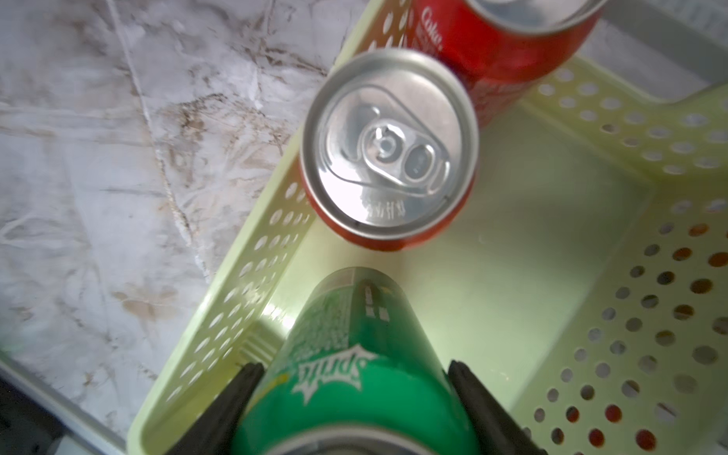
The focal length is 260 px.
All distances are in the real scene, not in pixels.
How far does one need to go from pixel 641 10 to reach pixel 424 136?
0.23m

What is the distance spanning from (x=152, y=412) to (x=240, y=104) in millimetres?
191

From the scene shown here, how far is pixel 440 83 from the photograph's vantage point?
0.08 meters

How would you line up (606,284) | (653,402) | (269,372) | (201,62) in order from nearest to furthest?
(269,372) < (653,402) < (606,284) < (201,62)

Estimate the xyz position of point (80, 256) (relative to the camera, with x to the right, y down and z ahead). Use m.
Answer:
(-0.239, 0.022, 0.213)

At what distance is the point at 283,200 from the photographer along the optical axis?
131mm

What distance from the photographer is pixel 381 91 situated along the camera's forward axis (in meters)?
0.08

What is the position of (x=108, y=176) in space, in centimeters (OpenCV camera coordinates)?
(-21.1, -3.9, 21.1)

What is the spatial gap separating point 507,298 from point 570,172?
0.09 metres

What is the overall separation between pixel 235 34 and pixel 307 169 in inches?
7.47

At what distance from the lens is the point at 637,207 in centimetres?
18.6

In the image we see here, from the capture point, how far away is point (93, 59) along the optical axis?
0.21 meters

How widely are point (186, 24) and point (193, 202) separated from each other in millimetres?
132

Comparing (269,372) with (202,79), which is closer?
(269,372)

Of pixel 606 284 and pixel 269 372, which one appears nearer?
pixel 269 372

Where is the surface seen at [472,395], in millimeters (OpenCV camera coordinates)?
(31, 45, 77)

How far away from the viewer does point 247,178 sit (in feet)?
0.67

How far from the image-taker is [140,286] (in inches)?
8.33

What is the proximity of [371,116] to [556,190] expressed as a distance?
170 millimetres

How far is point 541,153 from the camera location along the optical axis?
189 millimetres

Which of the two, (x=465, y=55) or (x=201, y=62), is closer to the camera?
(x=465, y=55)

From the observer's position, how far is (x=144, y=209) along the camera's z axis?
21.0cm

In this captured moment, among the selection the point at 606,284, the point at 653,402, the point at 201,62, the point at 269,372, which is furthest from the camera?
the point at 201,62
